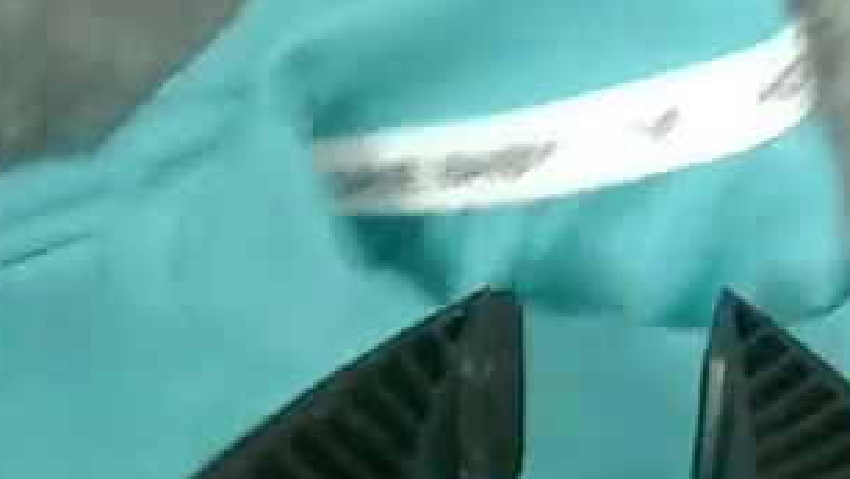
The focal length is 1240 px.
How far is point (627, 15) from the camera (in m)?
0.134
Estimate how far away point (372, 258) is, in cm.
13.7
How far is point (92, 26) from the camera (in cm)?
13.8
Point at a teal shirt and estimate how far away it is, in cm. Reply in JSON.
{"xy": [112, 433], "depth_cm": 13.7}
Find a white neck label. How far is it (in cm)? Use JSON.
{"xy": [566, 131], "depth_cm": 13.5}
